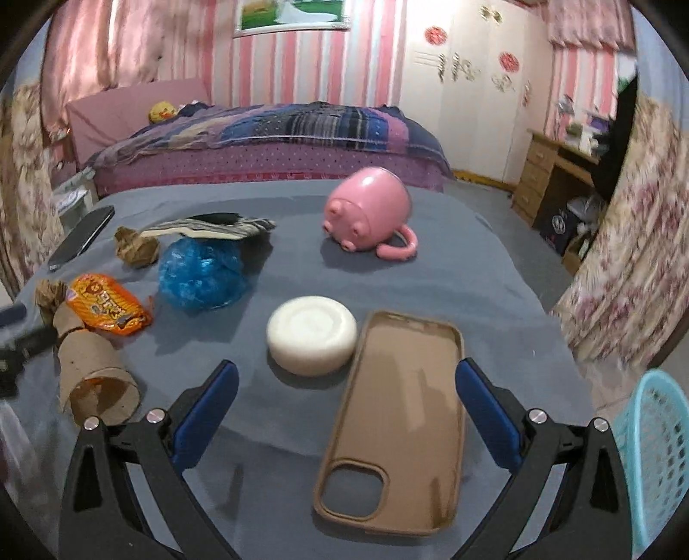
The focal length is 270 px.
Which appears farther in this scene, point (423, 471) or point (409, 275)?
point (409, 275)

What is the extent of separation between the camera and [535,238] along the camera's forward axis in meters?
1.51

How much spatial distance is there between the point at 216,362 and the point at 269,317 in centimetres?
5.3

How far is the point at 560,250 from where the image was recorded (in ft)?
4.46

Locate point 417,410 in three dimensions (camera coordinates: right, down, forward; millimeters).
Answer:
(44, 77, 143)

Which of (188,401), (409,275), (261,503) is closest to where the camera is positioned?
(188,401)

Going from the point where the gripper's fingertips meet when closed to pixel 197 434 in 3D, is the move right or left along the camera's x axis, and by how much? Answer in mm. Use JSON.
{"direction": "left", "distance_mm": 49}

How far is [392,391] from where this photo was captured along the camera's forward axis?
152 millimetres

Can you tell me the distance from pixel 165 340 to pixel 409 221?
11.53 inches

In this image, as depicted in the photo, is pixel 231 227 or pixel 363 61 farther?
pixel 363 61

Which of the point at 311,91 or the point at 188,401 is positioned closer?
the point at 188,401

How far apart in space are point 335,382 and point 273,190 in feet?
1.00

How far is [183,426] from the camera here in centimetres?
6.1

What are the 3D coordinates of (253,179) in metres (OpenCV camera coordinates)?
(-0.414, -0.468, 1.090)

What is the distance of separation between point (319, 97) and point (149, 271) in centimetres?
297.5

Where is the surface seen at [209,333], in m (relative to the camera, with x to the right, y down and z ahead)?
(-0.100, 0.037, 0.175)

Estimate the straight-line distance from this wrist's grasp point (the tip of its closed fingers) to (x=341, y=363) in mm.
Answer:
35

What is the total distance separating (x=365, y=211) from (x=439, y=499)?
229 mm

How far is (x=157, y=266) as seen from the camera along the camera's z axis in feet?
0.76

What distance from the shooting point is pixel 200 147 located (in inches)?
38.77

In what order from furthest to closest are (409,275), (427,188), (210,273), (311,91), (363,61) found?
(311,91)
(363,61)
(427,188)
(409,275)
(210,273)

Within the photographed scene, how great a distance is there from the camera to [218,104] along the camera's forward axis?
7.828ft

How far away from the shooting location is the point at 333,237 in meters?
0.27

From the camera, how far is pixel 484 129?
6.425 feet

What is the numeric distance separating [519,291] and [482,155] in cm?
255.1

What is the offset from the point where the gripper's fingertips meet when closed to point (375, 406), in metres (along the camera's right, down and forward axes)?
(0.017, 0.037, 0.015)

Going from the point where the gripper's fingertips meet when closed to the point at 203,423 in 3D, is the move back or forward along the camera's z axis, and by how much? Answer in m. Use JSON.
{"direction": "back", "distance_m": 0.058}
